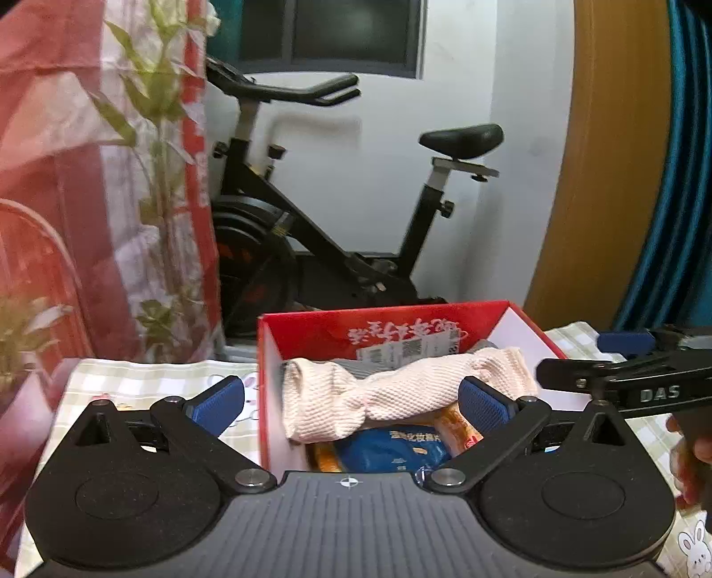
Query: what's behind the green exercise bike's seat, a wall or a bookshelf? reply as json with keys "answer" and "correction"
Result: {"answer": "a wall", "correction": "the exercise bike is black, not green"}
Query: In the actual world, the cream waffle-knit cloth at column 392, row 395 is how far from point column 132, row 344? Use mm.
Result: roughly 543 millimeters
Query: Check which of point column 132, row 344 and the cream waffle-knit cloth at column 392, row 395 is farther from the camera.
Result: point column 132, row 344
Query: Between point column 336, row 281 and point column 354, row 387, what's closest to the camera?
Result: point column 354, row 387
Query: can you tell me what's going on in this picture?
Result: an open black gripper faces a red box with a cream cloth and some packets inside, sitting on a checked tablecloth, with an exercise bike behind it and another gripper-like device held by a hand on the right.
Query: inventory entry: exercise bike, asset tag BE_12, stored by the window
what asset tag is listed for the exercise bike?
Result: the exercise bike's asset tag is BE_12.
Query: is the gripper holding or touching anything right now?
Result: no, the gripper's jaws are open and it doesn't seem to be holding anything.
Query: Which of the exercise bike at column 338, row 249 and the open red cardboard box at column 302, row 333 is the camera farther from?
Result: the exercise bike
